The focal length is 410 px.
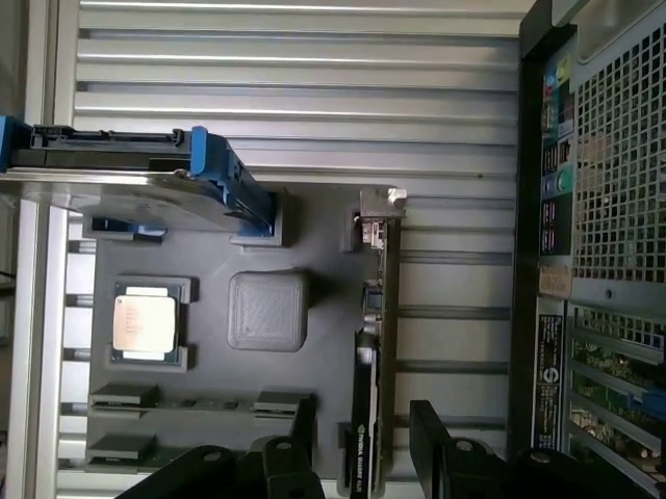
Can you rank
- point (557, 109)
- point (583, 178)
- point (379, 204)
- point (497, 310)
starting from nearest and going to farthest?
point (379, 204) → point (583, 178) → point (557, 109) → point (497, 310)

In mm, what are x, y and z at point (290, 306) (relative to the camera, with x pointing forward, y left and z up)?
(150, 15, -19)

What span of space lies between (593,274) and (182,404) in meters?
0.262

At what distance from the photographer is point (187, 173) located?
0.144m

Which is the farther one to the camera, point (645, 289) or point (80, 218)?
point (80, 218)

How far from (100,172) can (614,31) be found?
25.3cm

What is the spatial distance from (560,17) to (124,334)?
1.101 ft

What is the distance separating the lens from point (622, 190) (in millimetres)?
196

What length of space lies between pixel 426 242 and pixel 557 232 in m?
0.085

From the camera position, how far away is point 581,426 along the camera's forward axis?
26.1 centimetres

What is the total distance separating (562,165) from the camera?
252 mm

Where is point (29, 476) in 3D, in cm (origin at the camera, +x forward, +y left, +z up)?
(30.1, 22.5, -16.5)

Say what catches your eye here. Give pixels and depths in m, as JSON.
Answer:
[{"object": "gpu", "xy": [370, 343], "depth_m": 0.221}, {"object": "processor", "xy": [145, 322], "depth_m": 0.276}]

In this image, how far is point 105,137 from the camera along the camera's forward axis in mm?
143

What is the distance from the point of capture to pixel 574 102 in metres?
0.240

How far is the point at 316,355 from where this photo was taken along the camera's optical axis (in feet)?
0.950

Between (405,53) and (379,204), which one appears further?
(405,53)

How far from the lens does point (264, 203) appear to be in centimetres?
23.4
